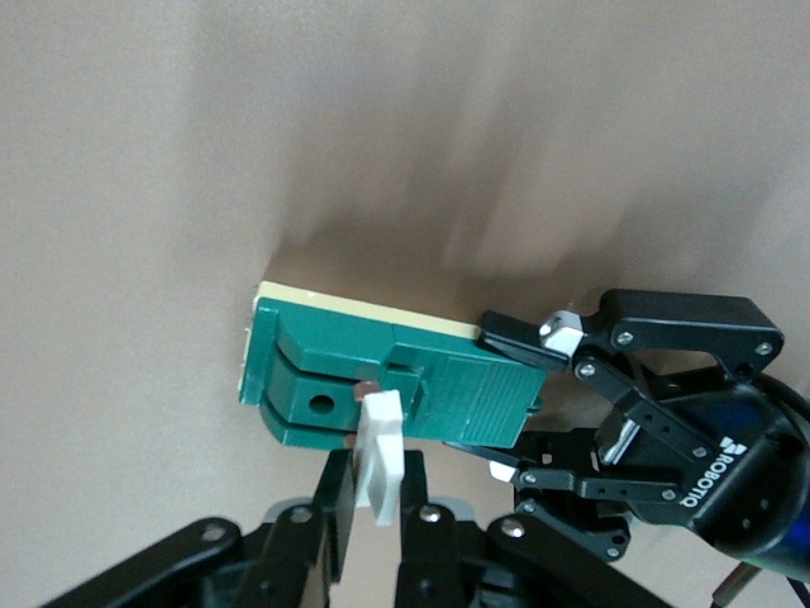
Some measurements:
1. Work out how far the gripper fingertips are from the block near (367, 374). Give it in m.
My estimate: 0.037m.
